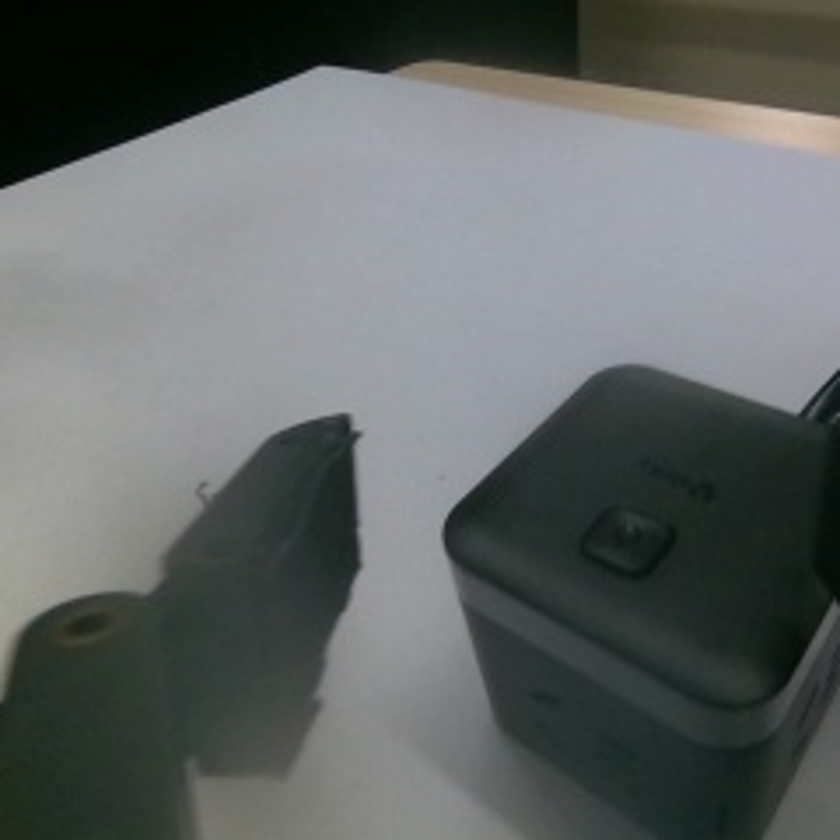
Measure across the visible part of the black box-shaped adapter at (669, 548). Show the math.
True size ≈ 7.6 cm
Edges: (560, 767), (743, 401)
Apparent size = sqrt((743 - 560)^2 + (767 - 401)^2) = 409 px
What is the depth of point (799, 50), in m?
1.34
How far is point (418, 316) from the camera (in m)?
0.28
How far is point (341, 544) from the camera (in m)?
0.10
